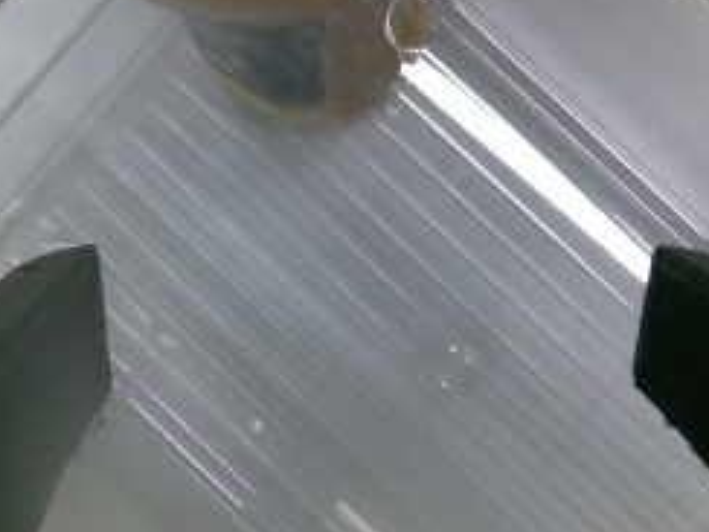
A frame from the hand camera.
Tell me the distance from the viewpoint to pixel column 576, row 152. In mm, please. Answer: 180 mm
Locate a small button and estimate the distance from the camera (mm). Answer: I don't see a small button.
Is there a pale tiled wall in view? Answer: nope
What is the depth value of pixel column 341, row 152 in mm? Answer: 180 mm
